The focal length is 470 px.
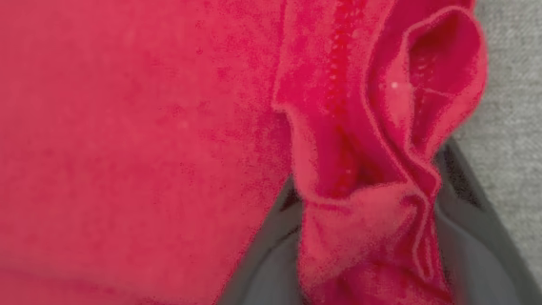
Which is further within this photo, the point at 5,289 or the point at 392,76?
the point at 5,289

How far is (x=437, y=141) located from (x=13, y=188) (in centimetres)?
8.7

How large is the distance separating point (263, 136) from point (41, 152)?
0.156 ft

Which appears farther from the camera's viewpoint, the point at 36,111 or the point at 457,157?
the point at 36,111

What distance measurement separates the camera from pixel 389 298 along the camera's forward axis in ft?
0.264

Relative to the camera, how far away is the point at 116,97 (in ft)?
0.346

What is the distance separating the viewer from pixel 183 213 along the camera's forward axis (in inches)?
3.87

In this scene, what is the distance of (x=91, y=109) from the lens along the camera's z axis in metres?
0.107

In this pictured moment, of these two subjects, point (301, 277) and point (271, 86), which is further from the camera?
point (271, 86)

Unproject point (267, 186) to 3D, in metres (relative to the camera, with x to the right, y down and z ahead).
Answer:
(0.000, 0.006, 0.094)

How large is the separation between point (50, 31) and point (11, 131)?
2.3 centimetres

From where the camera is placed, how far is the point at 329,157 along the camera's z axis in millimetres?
84

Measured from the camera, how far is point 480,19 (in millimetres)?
94

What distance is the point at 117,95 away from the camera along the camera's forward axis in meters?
0.105

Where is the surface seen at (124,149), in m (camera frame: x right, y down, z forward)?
(-0.029, -0.001, 0.103)

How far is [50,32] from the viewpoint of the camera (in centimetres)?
11.2

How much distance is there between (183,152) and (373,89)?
1.64 inches

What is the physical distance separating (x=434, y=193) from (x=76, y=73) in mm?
79

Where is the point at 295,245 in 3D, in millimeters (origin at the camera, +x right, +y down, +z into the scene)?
(4, 14, 76)

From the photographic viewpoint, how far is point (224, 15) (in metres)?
0.101

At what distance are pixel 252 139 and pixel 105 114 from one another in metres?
0.032
